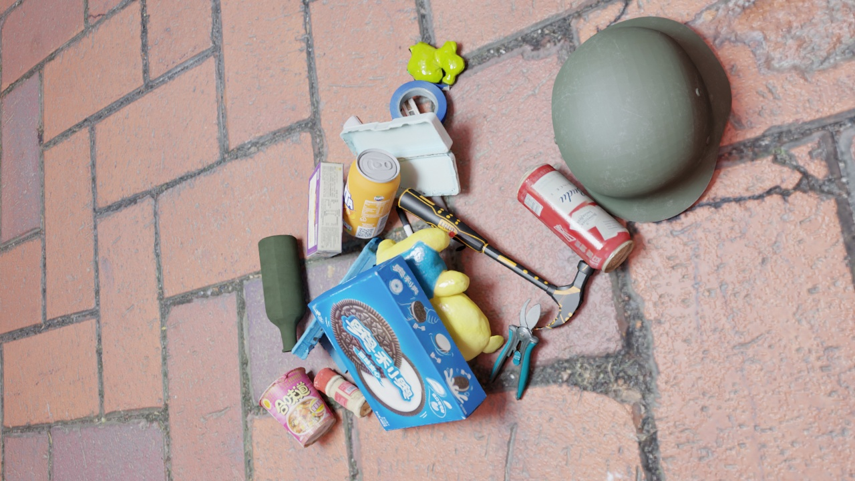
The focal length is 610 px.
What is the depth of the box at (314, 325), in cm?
102.0
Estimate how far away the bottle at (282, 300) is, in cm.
110.4
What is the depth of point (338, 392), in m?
1.007
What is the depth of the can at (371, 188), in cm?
97.2
